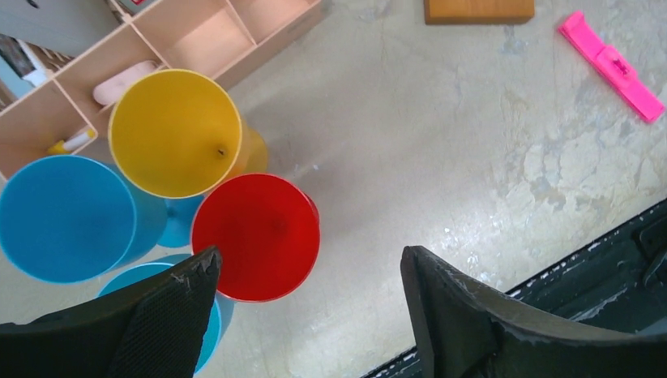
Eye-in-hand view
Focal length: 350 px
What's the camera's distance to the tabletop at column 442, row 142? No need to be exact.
40cm.

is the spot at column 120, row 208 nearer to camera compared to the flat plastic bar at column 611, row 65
Yes.

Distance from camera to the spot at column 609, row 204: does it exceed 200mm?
Yes.

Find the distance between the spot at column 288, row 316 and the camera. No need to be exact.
38cm.

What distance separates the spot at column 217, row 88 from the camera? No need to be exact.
23cm.

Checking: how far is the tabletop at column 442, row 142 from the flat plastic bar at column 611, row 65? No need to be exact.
22cm.

